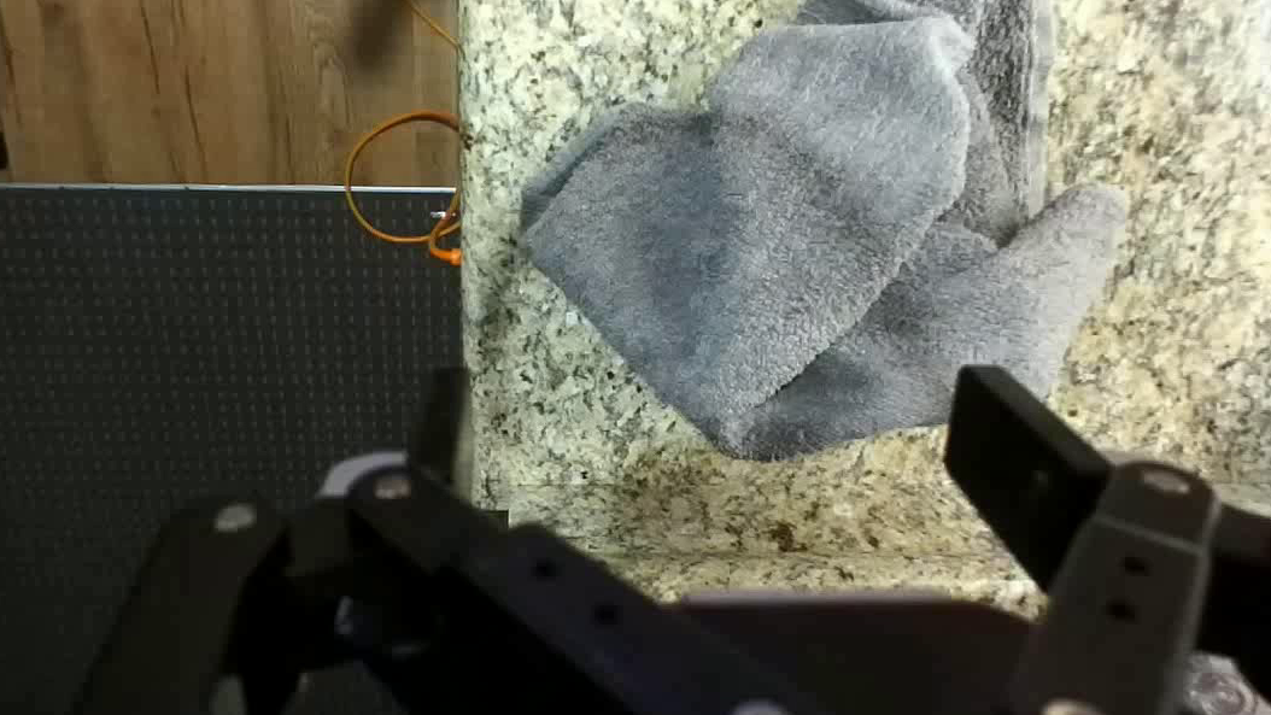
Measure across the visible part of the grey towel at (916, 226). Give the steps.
Physical size: about 20.7 cm
Edges: (756, 37), (1049, 384)
Size in pixels = sqrt((1049 - 756)^2 + (384 - 37)^2) = 454 px
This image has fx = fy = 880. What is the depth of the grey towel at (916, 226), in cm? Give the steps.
Depth = focal length * physical size / size in pixels = 880 * 20.7 / 454 = 40.1 cm
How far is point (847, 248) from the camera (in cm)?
38.0
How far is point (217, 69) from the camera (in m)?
1.301
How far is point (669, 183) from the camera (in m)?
0.443
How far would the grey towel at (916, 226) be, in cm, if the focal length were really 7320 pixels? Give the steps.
Depth = focal length * physical size / size in pixels = 7320 * 20.7 / 454 = 333.8 cm
